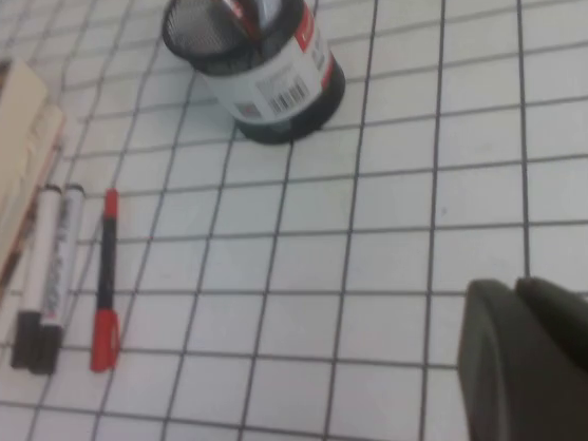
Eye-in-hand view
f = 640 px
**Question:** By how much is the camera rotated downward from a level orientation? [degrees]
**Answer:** 53

